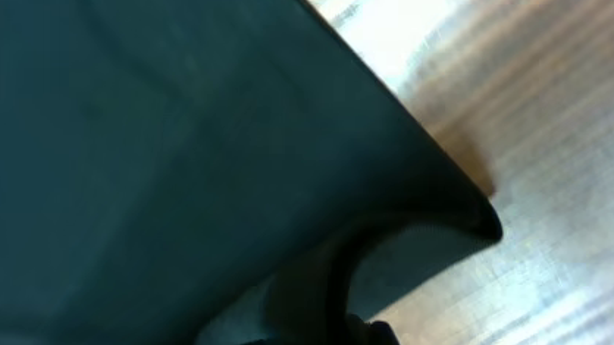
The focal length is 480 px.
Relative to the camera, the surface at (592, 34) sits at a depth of 14.1 centimeters.
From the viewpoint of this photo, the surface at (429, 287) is 19.3 centimeters away.
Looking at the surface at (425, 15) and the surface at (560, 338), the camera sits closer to the surface at (425, 15).
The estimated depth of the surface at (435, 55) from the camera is 15.9 centimeters.
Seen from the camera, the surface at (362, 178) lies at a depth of 18.5 centimeters.
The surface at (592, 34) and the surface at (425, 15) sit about 5.3 centimeters from each other.
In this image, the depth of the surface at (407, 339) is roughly 20.6 centimeters.
